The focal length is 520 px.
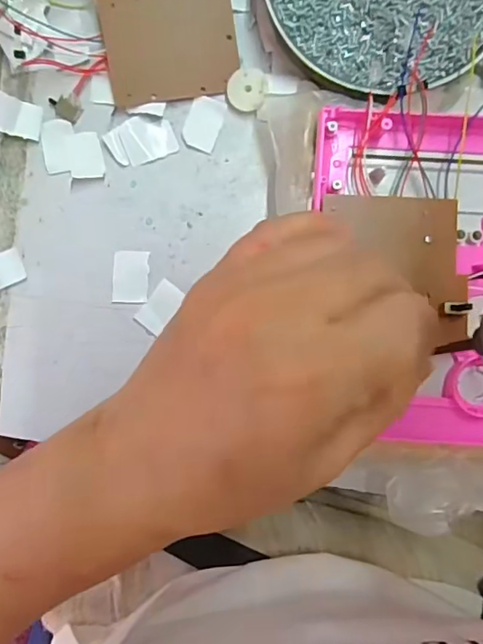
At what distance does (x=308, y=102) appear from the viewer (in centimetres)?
27.3

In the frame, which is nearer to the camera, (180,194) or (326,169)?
(326,169)

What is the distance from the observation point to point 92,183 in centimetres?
29.6

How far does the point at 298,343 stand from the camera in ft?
0.473

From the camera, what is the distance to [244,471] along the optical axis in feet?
0.494

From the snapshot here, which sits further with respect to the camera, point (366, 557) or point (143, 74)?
point (366, 557)

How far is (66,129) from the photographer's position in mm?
293

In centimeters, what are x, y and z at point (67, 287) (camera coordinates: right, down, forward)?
(-10.1, -2.0, 29.6)

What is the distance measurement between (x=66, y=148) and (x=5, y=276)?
8.1 cm

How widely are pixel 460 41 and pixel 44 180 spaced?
24.0 centimetres

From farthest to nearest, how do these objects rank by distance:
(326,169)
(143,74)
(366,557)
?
(366,557)
(143,74)
(326,169)

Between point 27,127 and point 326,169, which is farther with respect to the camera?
point 27,127

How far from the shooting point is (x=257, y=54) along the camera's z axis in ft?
0.977

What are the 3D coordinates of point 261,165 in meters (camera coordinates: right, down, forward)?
(0.011, -0.090, 0.301)

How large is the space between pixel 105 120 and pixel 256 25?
10.1cm

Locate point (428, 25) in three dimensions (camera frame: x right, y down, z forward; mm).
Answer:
(99, -158, 282)

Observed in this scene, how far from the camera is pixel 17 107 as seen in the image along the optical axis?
0.289m

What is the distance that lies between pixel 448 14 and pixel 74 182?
0.724 feet

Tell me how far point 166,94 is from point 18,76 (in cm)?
8.6

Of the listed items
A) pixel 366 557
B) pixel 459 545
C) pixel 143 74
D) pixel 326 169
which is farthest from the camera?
pixel 459 545

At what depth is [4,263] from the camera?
29.4 cm

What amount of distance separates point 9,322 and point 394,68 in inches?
10.17

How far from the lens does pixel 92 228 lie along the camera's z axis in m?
0.297
